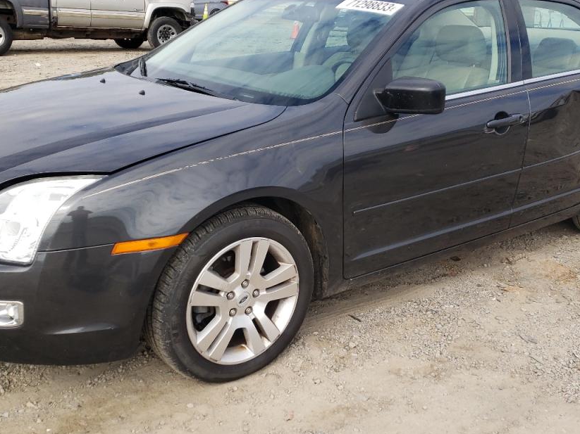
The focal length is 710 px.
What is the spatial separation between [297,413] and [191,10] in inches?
561

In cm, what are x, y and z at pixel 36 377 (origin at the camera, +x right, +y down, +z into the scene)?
(-105, 67, 293)

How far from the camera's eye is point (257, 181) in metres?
2.74

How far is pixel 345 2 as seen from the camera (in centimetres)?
359

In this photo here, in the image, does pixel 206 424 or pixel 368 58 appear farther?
pixel 368 58

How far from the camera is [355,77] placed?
3.12 metres

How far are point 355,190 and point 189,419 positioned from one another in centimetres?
117

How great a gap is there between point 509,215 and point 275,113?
1.60 meters

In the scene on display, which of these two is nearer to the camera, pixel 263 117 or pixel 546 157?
pixel 263 117

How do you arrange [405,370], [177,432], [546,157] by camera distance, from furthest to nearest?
1. [546,157]
2. [405,370]
3. [177,432]

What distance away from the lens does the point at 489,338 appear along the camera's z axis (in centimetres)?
341

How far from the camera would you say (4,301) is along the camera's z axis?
2391 mm

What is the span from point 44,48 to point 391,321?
48.2 ft

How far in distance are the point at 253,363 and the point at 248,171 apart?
2.68ft

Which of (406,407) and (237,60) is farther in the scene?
(237,60)

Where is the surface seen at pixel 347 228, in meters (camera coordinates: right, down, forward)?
(0.25, 0.05, 3.11)

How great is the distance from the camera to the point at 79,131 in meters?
2.76

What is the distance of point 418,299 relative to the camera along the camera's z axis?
3799mm

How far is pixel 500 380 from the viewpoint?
3059mm

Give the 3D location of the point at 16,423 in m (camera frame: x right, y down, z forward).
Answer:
(-1.02, 0.77, 2.63)

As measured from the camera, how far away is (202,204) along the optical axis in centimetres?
259

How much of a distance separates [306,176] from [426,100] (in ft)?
1.98

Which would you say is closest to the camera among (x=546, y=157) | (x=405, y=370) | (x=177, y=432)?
(x=177, y=432)
